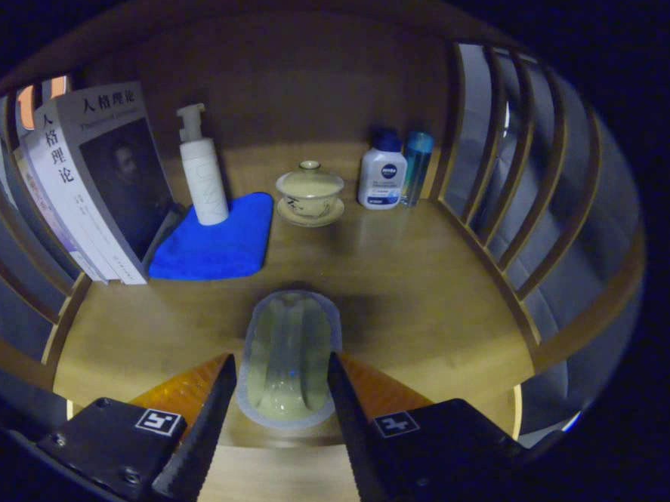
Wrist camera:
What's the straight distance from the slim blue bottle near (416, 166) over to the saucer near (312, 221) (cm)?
18.2 cm
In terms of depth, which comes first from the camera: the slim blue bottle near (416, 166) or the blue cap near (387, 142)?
the blue cap
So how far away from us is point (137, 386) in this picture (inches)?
4.8 in
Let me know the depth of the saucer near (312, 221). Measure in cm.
29.0 cm
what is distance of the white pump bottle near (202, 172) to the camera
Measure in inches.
9.6 in
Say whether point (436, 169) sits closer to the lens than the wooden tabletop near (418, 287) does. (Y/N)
N
